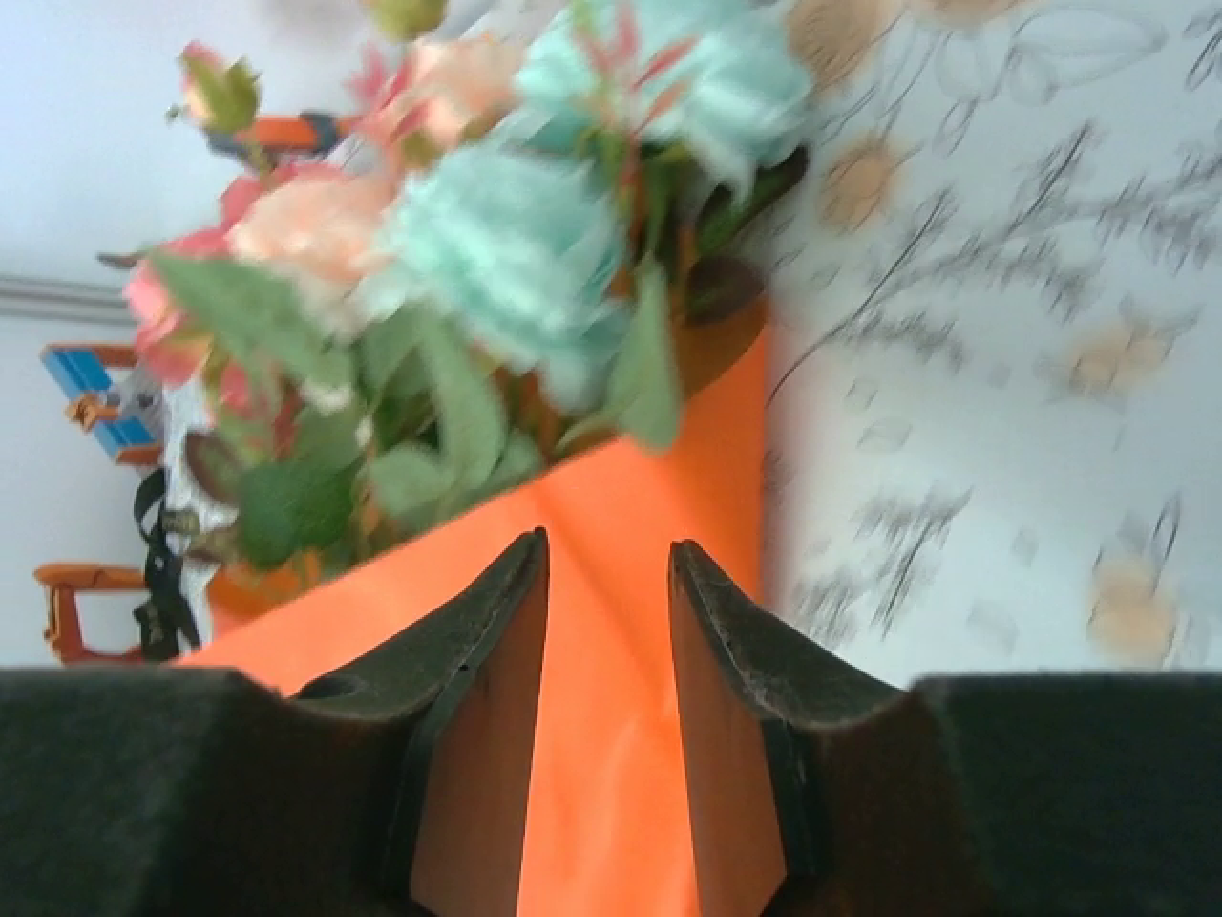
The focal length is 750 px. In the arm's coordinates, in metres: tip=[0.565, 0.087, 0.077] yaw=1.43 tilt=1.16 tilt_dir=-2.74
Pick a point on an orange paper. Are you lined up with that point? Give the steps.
Orange paper: at (707, 482)
Where the gripper would land if it went straight down: (786, 538)
Gap right in the picture: about -0.008 m
Gap up in the picture: about 0.014 m
Picture right, in the arm's axes = (cos(yaw), sin(yaw)) = (cos(1.43), sin(1.43)) = (0.140, 0.990)
Picture up, in the arm's axes = (-sin(yaw), cos(yaw)) = (-0.990, 0.140)
Move = gap right * picture right + gap up * picture up = -0.008 * (0.140, 0.990) + 0.014 * (-0.990, 0.140) = (-0.015, -0.006) m
New position = tip + move = (0.565, 0.087) + (-0.015, -0.006) = (0.550, 0.081) m
Length of the move = sqrt((-0.015)^2 + (-0.006)^2) = 0.016 m
Lined up (within 0.02 m)? 0.016 < 0.02, so yes
